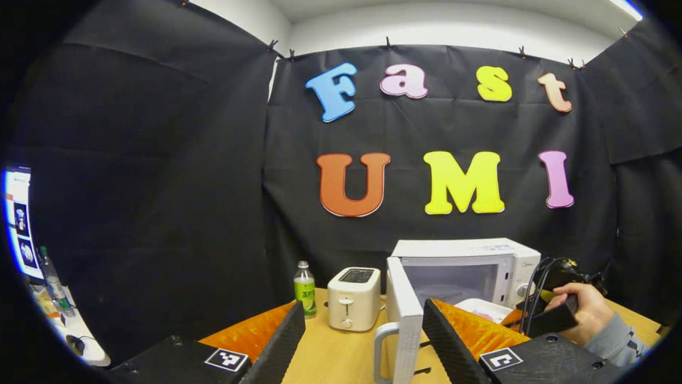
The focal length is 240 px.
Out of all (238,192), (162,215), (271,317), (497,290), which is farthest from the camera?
(238,192)

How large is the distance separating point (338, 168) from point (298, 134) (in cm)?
25.7

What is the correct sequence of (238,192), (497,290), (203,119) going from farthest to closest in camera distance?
(238,192) → (203,119) → (497,290)

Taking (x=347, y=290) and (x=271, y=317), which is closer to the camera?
(x=271, y=317)

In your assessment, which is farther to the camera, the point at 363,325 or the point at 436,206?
the point at 436,206

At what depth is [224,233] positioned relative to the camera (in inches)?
32.01

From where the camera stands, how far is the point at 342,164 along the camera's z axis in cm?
98.7

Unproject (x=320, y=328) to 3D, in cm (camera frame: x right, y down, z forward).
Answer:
(-6.8, 41.5, 54.6)

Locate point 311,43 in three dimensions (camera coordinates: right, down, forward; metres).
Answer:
(-0.225, -1.077, 1.257)

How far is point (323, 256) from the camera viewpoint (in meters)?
0.951

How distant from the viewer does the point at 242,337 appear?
0.089m

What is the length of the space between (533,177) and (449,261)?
0.654 meters

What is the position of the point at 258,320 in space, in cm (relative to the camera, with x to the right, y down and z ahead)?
(-4.9, 8.0, 11.1)

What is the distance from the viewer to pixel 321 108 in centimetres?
105.6

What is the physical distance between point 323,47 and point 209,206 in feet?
3.736

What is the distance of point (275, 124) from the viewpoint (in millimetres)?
1028

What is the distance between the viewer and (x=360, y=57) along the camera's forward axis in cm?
104.4

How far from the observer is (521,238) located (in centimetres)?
75.4

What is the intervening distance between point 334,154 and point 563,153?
104.2 centimetres

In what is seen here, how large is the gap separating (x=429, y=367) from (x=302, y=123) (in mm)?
1096

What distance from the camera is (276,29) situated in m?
1.290

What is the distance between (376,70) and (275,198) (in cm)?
82.4
